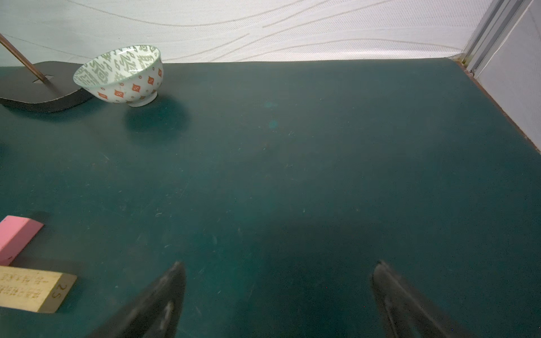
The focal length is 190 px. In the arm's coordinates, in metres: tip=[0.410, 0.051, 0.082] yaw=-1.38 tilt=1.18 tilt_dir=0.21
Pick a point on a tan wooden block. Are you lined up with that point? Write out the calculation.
Tan wooden block: at (49, 284)
Going straight down, the gripper lands at: (279, 300)
Gap right in the image ≈ -0.182 m
Gap up in the image ≈ 0.008 m
Image right, in the arm's axes = (cos(yaw), sin(yaw)) = (cos(-1.38), sin(-1.38)) = (0.190, -0.982)
Image up, in the arm's axes = (-sin(yaw), cos(yaw)) = (0.982, 0.190)
Move = gap right × image right + gap up × image up = -0.182 × (0.190, -0.982) + 0.008 × (0.982, 0.190) = (-0.027, 0.180) m
Target = tip + move = (0.410, 0.051) + (-0.027, 0.180) = (0.383, 0.231) m
Length of the move = √((-0.027)² + 0.180²) = 0.182 m
Lined up (within 0.02 m)? 0.182 ≥ 0.02, so no
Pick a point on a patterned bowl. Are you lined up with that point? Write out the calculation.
Patterned bowl: at (119, 65)
Going straight down, the gripper lands at: (279, 300)
Gap right in the image ≈ -0.273 m
Gap up in the image ≈ 0.317 m
Image right, in the arm's axes = (cos(yaw), sin(yaw)) = (cos(-1.38), sin(-1.38)) = (0.190, -0.982)
Image up, in the arm's axes = (-sin(yaw), cos(yaw)) = (0.982, 0.190)
Move = gap right × image right + gap up × image up = -0.273 × (0.190, -0.982) + 0.317 × (0.982, 0.190) = (0.259, 0.328) m
Target = tip + move = (0.410, 0.051) + (0.259, 0.328) = (0.669, 0.379) m
Length of the move = √(0.259² + 0.328²) = 0.418 m
Lined up (within 0.02 m)? 0.418 ≥ 0.02, so no
